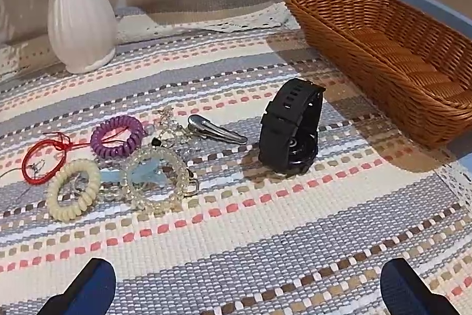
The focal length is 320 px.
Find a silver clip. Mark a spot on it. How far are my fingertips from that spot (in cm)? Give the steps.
Where the fingertips would meet: at (253, 256), depth: about 12.9 cm
Silver clip: at (201, 126), depth: about 27.0 cm
Ahead = object depth - fingertip depth = 27.0 - 12.9 = 14.1 cm
Right of the fingertips: about -4.3 cm
Down from the fingertips: about -7.3 cm
Total distance = sqrt(ahead^2 + right^2 + down^2) = sqrt(14.1^2 + (-4.3)^2 + (-7.3)^2) = 16.4 cm
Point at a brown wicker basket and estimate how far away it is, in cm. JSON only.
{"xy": [438, 84], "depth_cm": 30.6}
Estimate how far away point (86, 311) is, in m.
0.080
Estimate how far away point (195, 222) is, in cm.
21.4
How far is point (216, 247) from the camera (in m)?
0.201
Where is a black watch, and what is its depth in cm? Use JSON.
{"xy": [292, 115], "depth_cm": 20.8}
